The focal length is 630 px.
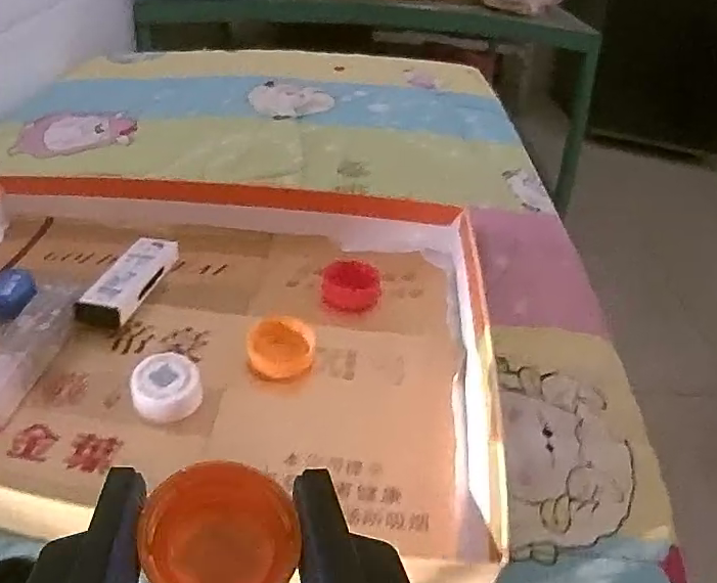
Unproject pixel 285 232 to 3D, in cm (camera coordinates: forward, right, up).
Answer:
(37.4, -4.3, 3.5)

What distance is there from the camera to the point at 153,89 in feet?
1.965

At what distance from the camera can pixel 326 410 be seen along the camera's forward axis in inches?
10.43

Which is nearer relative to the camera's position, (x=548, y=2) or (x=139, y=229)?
(x=139, y=229)

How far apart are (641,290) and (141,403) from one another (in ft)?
4.321

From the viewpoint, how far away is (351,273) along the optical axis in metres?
0.333

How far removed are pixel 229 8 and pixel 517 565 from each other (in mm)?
981

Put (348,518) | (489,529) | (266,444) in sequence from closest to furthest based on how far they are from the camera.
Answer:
(489,529) < (348,518) < (266,444)

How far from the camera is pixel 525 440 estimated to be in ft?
0.874

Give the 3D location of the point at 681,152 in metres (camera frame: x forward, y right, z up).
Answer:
(2.077, 1.213, 0.507)

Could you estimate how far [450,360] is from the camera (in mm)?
296

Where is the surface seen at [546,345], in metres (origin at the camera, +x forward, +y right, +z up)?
(0.321, 0.100, -0.027)

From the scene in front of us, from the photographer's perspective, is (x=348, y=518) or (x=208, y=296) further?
(x=208, y=296)

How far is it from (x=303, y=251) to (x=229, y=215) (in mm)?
50

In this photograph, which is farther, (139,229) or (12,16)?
(12,16)

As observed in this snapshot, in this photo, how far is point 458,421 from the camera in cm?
26.7

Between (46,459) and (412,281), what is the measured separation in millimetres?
207

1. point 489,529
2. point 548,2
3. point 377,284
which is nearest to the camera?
point 489,529

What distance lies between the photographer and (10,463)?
22.2 cm

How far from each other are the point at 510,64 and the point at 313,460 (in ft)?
6.912

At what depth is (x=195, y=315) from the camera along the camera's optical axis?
0.985ft

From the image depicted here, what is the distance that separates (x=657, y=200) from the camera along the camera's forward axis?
1.718 metres
